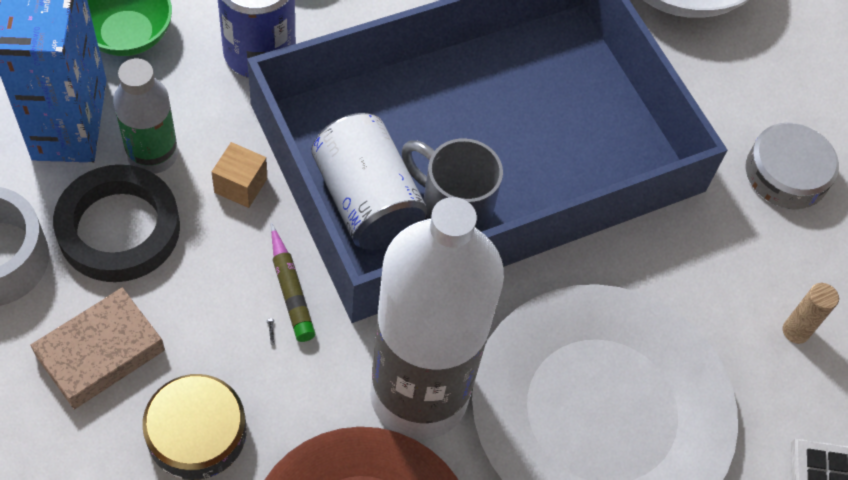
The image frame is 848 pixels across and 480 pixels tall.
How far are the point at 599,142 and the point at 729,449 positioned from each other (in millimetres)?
337

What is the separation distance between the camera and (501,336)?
3.638ft

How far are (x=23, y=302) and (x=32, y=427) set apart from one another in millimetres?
120

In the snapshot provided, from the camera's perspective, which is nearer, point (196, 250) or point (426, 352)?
point (426, 352)

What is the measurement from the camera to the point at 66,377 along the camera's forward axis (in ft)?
3.44

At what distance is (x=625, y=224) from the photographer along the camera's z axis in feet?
3.92

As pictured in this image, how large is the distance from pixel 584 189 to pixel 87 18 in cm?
49.6

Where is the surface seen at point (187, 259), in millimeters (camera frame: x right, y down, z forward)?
(-219, 18, 1139)

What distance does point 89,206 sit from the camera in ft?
3.80

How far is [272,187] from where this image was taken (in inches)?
46.62

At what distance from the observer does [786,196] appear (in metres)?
1.20

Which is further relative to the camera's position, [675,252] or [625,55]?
[625,55]

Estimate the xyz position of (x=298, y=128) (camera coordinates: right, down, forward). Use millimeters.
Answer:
(-124, -110, 1216)

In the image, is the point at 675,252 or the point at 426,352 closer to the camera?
the point at 426,352

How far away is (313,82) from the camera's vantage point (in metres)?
1.23

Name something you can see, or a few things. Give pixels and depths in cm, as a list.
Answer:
- can [194,426]: 102.5 cm

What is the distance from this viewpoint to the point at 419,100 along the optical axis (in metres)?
1.24

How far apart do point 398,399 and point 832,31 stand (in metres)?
0.67
